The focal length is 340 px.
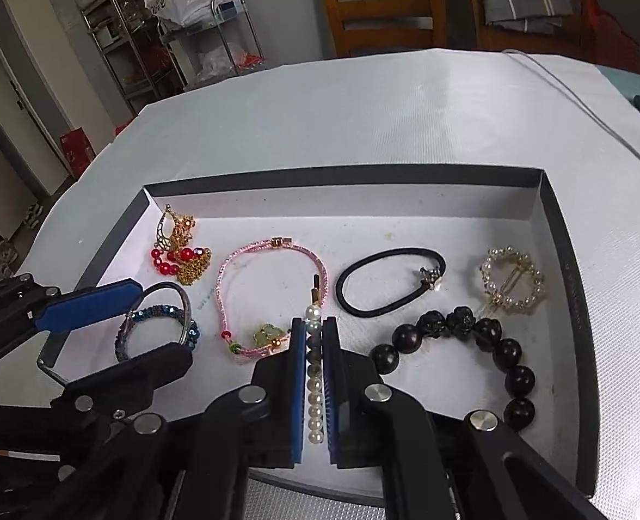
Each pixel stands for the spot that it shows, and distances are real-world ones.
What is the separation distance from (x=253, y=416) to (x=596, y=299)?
18.7cm

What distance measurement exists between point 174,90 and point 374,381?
2.684m

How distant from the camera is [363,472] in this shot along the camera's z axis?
12.4 centimetres

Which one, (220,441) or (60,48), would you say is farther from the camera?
(60,48)

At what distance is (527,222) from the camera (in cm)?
18.2

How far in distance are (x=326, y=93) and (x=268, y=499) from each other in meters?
0.391

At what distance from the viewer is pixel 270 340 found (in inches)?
6.72

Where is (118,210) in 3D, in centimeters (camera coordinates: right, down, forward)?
(-22.0, -5.3, 31.6)

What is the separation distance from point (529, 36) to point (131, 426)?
1137 mm

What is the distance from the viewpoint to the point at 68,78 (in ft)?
4.914

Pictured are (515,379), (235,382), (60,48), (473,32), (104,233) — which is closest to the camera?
(515,379)

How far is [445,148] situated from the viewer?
0.249 meters

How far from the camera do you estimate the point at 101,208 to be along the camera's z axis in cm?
33.3

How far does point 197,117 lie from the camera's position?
41.7 cm

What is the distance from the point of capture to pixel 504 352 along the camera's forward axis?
0.427 feet

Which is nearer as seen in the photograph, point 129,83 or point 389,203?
point 389,203

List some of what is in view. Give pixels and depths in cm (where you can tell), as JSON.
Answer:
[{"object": "white table cover", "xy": [369, 109], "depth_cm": 31.5}, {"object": "pearl hair clip", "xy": [313, 381]}]

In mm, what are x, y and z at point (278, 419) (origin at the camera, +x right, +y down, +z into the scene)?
(-10, 38, 74)
